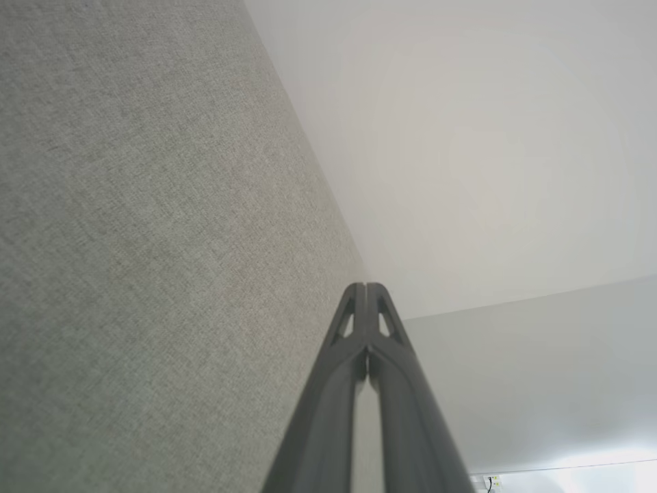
Operator: point (230, 426) vs point (30, 375), which is further away
A. point (30, 375)
B. point (230, 426)
Robot: B
Operator: What's the distance to point (247, 459) from the camera position?
A. 616 millimeters
B. 197 millimeters
C. 1091 millimeters
D. 348 millimeters
Robot: B
Operator: camera to point (202, 46) distance pls
A. 245 millimeters
B. 946 millimeters
C. 482 millimeters
Robot: A
